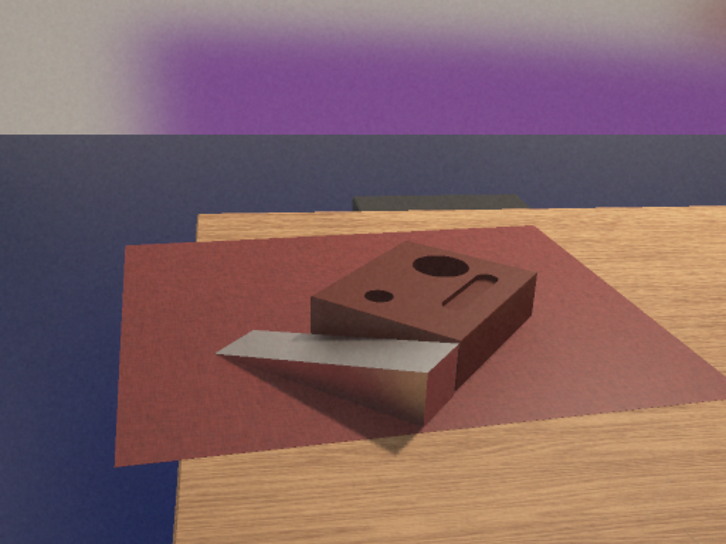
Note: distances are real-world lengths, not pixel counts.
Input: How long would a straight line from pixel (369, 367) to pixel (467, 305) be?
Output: 12.4 cm
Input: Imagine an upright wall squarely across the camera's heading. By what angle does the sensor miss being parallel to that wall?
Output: 23°
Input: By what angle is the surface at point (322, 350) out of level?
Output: 13°
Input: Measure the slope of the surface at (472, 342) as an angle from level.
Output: 89°
